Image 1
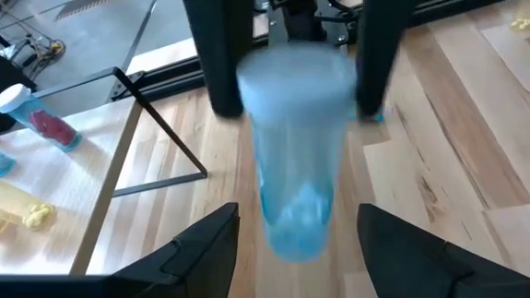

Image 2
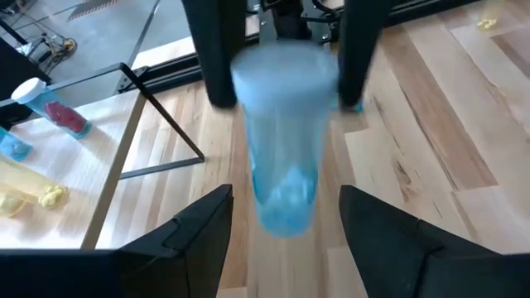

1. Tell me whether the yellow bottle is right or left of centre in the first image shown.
left
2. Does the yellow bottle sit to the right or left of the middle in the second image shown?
left
